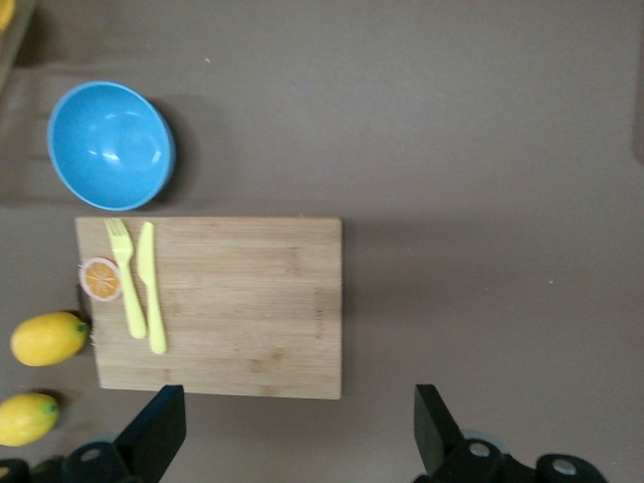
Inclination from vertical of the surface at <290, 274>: 90°
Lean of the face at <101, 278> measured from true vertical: 88°
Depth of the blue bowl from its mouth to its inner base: 4 centimetres
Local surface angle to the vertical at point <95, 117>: 46°
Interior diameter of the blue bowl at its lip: 13 centimetres
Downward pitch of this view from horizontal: 78°
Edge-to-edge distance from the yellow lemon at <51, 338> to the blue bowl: 16 centimetres
